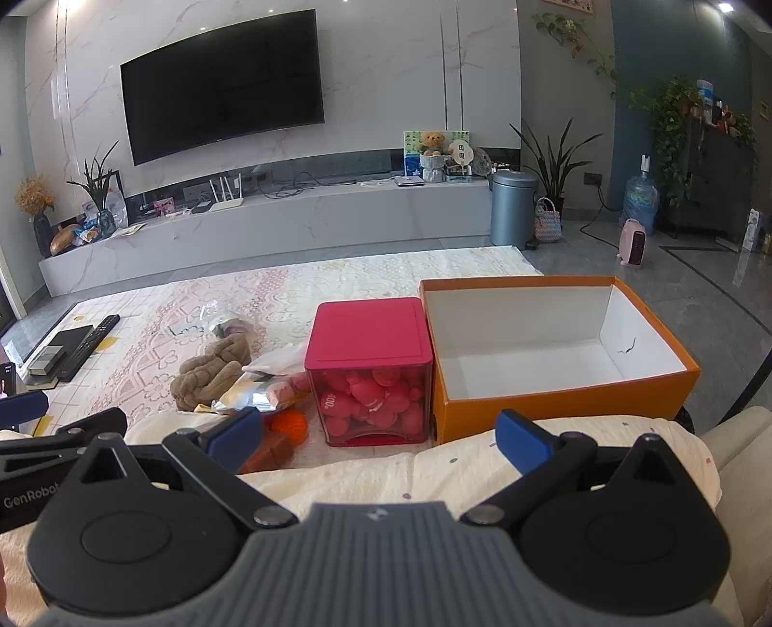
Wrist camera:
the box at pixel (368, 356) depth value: 313 millimeters
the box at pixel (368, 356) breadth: 110 millimeters
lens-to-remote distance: 577 millimeters
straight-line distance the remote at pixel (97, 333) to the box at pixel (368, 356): 631 millimeters
